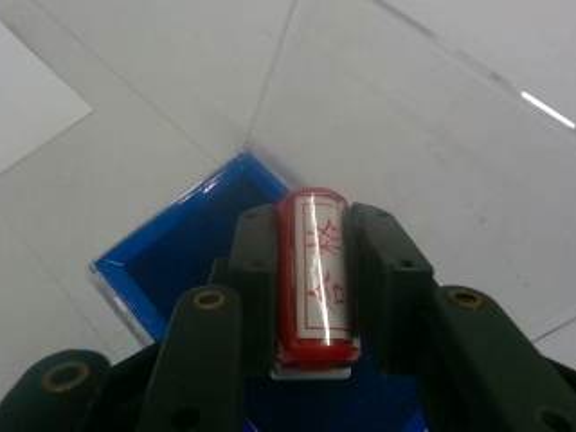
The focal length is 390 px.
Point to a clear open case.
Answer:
(438, 135)

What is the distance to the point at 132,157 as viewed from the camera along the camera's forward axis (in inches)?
7.78

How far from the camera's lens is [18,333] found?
0.16 m

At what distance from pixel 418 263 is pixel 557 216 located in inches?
6.41

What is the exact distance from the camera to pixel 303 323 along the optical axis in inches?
3.47

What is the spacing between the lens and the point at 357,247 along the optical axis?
0.10 metres

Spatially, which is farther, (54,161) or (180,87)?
(180,87)

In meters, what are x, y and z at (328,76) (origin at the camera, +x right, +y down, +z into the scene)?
(0.024, -0.082, 0.230)

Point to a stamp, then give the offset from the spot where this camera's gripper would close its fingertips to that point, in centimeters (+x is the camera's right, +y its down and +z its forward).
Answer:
(315, 274), offset (0.1, 0.7, -2.0)

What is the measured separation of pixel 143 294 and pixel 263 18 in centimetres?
18.9

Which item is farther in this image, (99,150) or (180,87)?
(180,87)

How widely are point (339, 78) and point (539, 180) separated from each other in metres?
0.12

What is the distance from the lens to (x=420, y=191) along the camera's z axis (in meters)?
0.20

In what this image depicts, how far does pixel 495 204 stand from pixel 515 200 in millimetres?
11

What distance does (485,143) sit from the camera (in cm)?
21.5

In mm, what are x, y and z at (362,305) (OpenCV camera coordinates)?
(17, 20, 90)

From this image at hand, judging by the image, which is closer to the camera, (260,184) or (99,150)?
(260,184)

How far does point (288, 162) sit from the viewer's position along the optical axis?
0.664 ft

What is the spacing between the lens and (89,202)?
0.607 ft

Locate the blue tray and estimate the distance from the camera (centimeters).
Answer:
(168, 247), 16.1 centimeters
